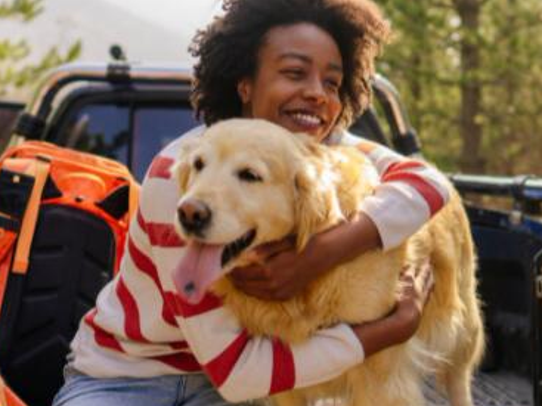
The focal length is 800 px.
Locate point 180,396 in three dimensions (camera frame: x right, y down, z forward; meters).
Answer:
(-0.26, 0.55, 2.29)

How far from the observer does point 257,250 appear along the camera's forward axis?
2.07 metres

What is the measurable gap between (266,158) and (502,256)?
158cm

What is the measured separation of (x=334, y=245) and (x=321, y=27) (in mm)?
961

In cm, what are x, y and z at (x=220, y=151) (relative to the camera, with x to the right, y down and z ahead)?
(-13, -13, 206)

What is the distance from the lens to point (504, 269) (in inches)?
129

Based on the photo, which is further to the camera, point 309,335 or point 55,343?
point 55,343

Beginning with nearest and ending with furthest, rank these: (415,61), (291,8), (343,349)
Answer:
(343,349) → (291,8) → (415,61)

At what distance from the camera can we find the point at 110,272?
2.98 metres

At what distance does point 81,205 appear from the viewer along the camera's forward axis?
2.74m

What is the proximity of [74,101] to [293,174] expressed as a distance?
2.07m

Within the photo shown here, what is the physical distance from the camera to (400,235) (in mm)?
2184

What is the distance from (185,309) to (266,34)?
3.47 ft

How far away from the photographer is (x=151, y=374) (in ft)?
7.48

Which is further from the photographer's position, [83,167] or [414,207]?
[83,167]

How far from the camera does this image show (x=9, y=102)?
4880 millimetres

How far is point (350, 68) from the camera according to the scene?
9.53 feet

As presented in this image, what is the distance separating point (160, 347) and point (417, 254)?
836 mm

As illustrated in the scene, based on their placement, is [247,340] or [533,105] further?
[533,105]

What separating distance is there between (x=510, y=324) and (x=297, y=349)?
1510mm

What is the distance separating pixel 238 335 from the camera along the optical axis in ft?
6.94

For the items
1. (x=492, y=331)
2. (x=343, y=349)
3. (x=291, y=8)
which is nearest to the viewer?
(x=343, y=349)

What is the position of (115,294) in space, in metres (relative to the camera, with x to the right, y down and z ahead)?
(-0.45, 0.27, 2.34)
